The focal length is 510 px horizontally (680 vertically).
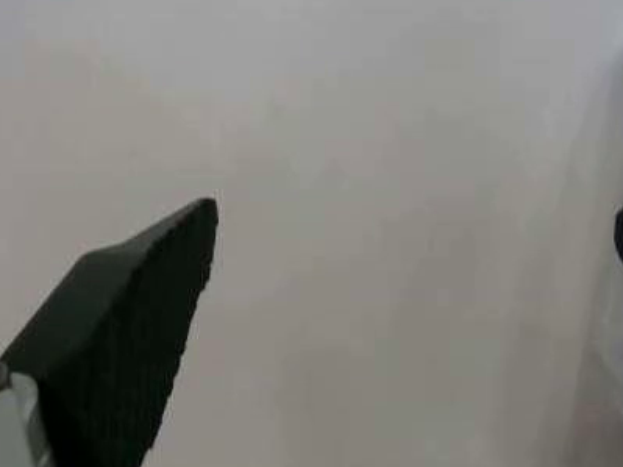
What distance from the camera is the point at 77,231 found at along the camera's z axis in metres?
0.50

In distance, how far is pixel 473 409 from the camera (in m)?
0.50

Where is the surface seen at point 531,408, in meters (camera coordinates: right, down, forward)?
(0.225, 0.134, 0.497)

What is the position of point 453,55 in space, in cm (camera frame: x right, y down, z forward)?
(12.5, -11.7, 43.0)

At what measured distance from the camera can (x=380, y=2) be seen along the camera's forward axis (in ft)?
1.40

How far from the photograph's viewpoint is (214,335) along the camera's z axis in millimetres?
510

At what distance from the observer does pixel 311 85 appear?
17.63 inches

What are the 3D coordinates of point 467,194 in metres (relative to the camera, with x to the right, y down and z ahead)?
(0.145, -0.027, 0.456)

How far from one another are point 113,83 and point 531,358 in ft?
1.43

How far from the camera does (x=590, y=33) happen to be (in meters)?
0.41

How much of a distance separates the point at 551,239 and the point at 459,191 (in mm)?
97

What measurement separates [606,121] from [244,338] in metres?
0.37

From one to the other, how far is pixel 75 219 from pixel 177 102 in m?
0.13

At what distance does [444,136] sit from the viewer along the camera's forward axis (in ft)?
1.47

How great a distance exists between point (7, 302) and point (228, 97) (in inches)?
10.49

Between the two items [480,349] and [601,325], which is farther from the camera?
[480,349]

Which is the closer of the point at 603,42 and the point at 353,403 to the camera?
the point at 603,42

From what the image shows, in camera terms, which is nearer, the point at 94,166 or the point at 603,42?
the point at 603,42

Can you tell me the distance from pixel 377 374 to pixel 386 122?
18.8cm

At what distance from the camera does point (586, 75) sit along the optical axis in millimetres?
422

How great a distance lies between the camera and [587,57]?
419mm
